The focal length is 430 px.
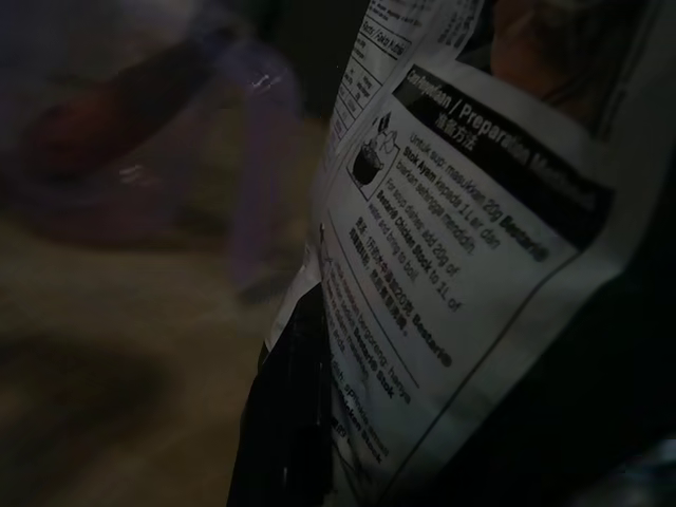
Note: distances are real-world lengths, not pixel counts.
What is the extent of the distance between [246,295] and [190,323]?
0.034 meters

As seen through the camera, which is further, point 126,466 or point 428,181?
point 126,466

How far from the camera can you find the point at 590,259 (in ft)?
0.206

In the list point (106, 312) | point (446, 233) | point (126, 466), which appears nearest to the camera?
point (446, 233)

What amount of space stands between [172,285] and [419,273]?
0.162 meters

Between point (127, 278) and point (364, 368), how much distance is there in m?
0.156

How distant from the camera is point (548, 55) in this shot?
0.241 ft

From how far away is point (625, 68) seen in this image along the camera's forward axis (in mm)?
63

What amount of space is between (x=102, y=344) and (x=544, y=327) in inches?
5.86

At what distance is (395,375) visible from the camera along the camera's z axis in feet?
0.205

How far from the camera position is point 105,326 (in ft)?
0.531

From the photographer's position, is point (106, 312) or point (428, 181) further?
point (106, 312)

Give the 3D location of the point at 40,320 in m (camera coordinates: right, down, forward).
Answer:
(-0.108, 0.024, 0.152)

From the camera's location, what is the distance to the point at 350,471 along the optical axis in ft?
0.219

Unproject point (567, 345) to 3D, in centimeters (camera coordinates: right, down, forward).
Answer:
(3.3, 1.4, 6.3)

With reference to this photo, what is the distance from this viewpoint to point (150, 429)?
130mm

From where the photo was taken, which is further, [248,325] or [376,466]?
[248,325]

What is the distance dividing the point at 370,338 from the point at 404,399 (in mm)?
11

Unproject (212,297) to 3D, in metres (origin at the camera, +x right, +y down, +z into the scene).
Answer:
(-0.061, 0.021, 0.201)

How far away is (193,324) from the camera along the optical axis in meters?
0.182

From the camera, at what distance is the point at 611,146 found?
0.209 feet

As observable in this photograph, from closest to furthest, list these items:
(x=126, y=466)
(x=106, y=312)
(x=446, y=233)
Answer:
(x=446, y=233), (x=126, y=466), (x=106, y=312)
